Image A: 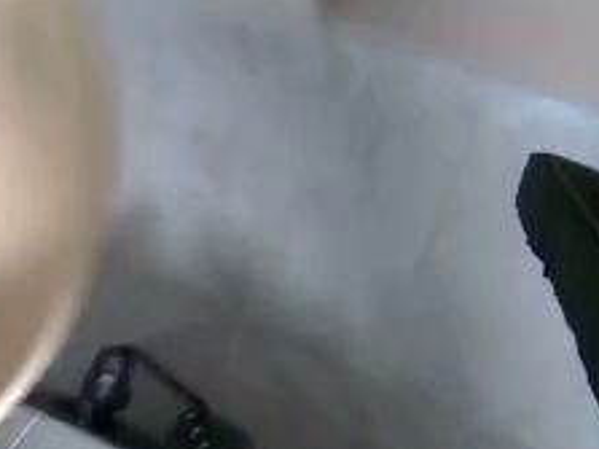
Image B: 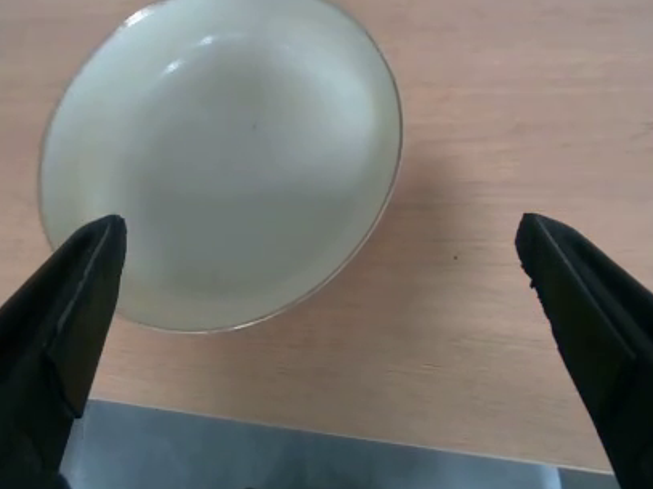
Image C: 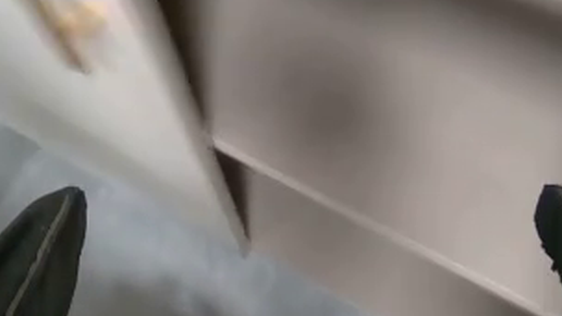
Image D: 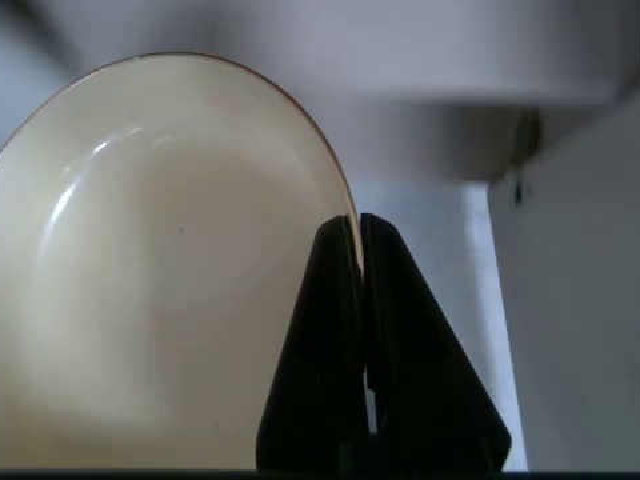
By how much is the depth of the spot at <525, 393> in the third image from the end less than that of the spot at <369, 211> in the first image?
22.2 inches
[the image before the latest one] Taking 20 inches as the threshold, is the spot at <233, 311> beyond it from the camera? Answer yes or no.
yes
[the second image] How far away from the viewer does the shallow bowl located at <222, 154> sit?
approximately 9.1 inches
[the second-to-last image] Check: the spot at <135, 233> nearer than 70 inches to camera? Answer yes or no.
yes
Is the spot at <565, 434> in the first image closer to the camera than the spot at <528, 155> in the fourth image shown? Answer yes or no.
no
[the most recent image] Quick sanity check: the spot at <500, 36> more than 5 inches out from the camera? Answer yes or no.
yes
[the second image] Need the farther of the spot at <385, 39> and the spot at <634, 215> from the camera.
the spot at <385, 39>
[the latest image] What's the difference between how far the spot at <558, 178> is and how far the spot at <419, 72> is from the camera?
approximately 3.4 inches
